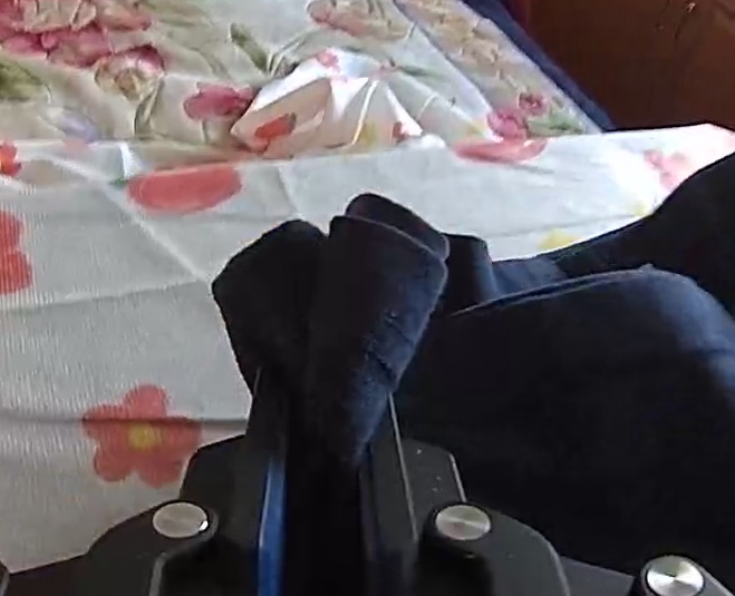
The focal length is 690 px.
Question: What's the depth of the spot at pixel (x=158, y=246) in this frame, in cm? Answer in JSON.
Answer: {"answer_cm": 24.5}

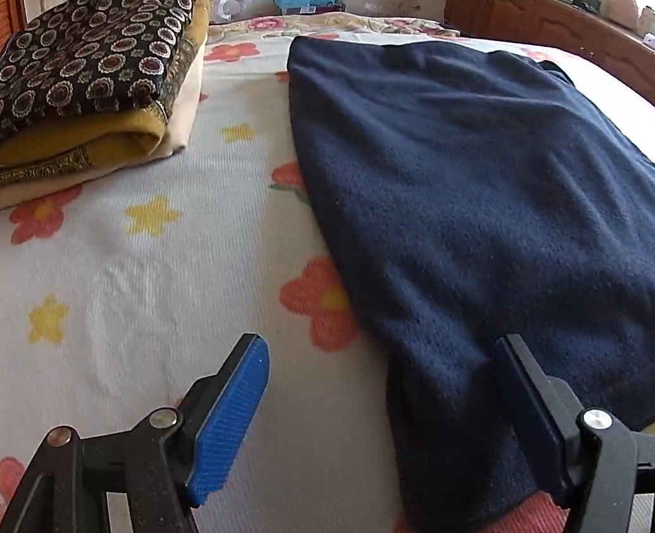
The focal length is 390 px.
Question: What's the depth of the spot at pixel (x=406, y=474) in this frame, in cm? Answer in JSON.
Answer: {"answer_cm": 10.4}

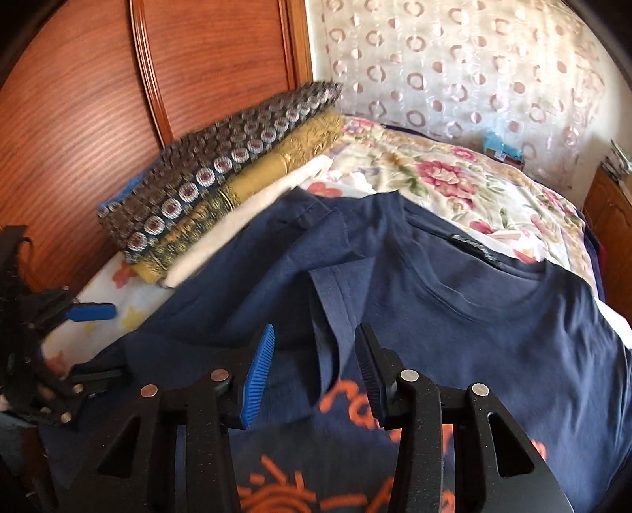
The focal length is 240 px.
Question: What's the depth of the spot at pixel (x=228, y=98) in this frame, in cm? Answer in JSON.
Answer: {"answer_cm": 72.4}

